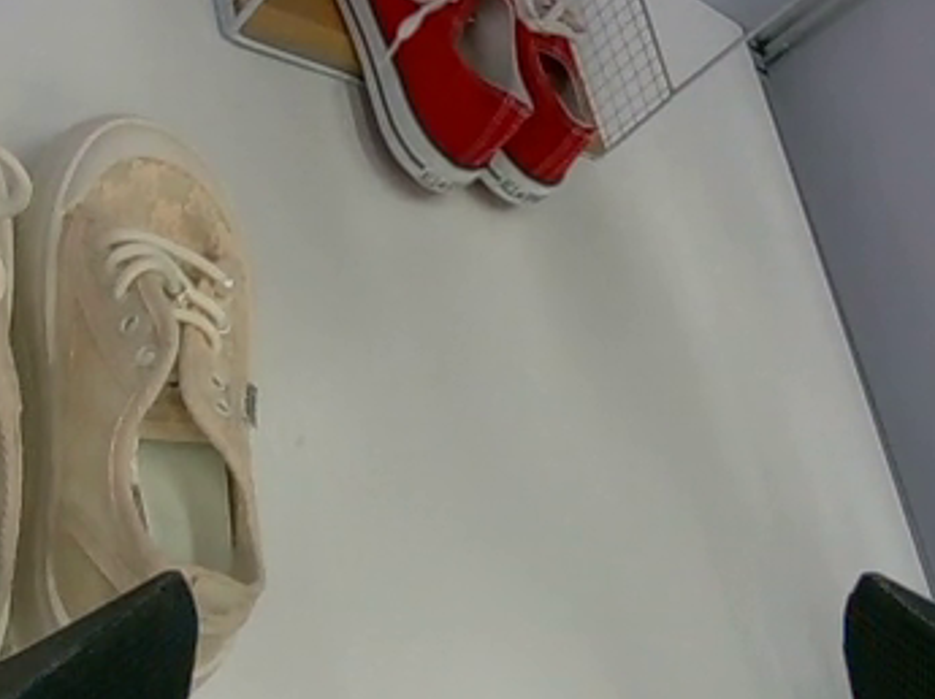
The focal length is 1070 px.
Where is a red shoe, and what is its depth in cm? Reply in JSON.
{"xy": [426, 12], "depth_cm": 58.4}
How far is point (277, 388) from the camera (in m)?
0.498
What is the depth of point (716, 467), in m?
0.732
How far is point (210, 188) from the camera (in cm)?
44.8
